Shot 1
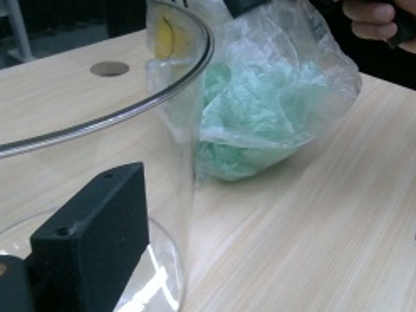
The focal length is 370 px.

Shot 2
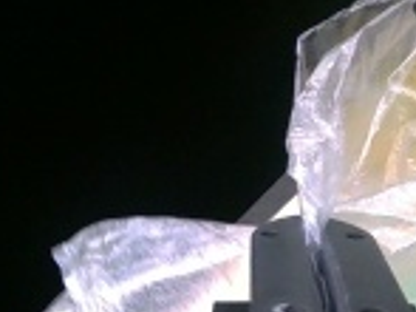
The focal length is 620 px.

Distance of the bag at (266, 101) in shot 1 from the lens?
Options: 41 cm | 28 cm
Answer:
28 cm
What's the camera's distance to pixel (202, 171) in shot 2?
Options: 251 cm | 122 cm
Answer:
122 cm
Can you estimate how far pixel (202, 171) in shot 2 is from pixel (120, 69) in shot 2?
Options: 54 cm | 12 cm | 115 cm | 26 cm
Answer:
26 cm
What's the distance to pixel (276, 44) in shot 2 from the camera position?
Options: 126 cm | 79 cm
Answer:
126 cm
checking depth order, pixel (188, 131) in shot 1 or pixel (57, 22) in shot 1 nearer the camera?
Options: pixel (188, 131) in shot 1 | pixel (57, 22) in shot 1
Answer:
pixel (188, 131) in shot 1
